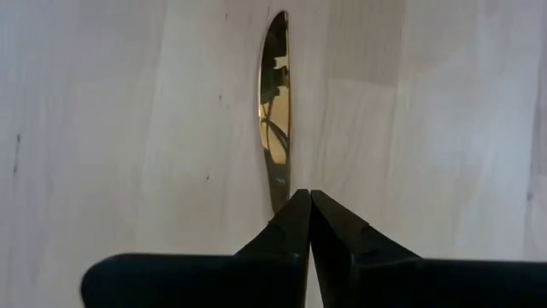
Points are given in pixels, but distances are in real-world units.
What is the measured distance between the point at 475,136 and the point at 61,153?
239 mm

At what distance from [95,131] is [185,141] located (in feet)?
0.158

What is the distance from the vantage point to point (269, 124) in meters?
0.155

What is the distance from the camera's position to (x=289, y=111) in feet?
0.514

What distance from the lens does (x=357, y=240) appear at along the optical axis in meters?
0.066

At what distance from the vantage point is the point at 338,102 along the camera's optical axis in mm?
161

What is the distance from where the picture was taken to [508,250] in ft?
0.549

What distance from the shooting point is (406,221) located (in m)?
0.162

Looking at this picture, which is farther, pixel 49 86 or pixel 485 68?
pixel 485 68

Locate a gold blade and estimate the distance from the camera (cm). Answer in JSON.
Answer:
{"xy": [275, 111], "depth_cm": 15.5}

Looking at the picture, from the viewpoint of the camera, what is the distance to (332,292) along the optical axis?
72 mm

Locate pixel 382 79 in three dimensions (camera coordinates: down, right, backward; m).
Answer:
(-0.047, 0.064, -0.165)

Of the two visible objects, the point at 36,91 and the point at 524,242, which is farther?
the point at 524,242

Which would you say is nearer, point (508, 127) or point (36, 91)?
point (36, 91)

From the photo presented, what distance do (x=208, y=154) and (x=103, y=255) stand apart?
0.076 metres

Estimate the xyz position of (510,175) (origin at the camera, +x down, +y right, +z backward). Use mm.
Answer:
(12, 146, -170)

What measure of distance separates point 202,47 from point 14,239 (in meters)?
0.141

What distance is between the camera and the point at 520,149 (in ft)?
0.563
